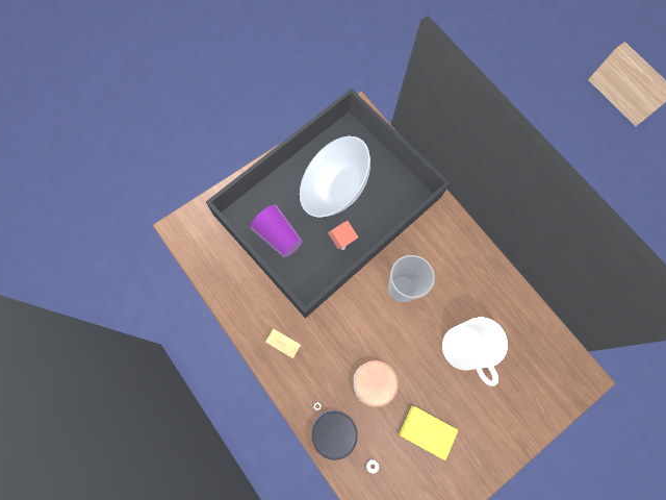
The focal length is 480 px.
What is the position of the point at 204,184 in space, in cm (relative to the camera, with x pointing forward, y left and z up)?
(203.1, 54.7, 27.7)

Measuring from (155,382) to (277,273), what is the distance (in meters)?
0.708

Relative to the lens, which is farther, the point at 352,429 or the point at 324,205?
the point at 324,205

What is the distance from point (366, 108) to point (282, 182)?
0.242 metres

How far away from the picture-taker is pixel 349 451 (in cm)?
87.4

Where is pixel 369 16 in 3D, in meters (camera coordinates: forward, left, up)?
(2.310, -0.177, 1.125)

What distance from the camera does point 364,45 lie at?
89.06 inches

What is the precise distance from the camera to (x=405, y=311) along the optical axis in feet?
3.236

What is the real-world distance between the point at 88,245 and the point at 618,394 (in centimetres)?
216.7

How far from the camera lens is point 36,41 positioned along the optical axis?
2.201m

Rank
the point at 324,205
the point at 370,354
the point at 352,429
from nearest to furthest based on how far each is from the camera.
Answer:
the point at 352,429, the point at 370,354, the point at 324,205

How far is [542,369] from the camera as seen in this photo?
965mm

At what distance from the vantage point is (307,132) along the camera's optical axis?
3.401 feet

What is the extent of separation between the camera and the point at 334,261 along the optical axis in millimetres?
1007

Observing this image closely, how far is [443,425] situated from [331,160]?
58.3 cm

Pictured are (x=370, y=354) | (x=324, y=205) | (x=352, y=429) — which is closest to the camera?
(x=352, y=429)

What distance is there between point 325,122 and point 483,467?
770 mm

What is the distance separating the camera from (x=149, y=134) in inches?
82.19

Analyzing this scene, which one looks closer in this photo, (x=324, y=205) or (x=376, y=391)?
(x=376, y=391)

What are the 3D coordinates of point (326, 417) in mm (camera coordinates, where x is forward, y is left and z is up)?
(890, 13, -310)

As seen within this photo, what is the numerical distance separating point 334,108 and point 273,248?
33.2 centimetres

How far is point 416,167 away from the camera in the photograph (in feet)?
3.406
